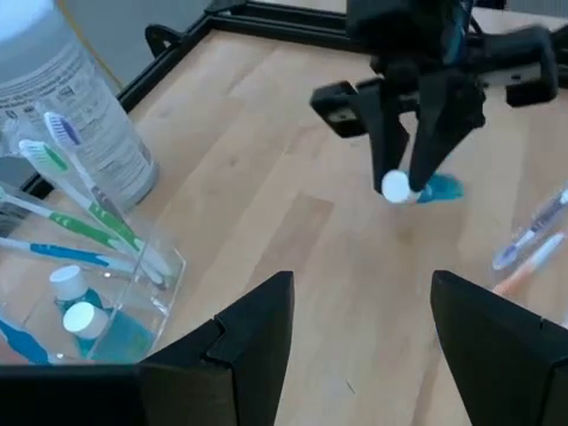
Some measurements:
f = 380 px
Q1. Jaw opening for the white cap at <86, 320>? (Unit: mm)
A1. 30 mm or so.

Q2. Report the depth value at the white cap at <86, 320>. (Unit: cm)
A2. 28.2 cm, roughly.

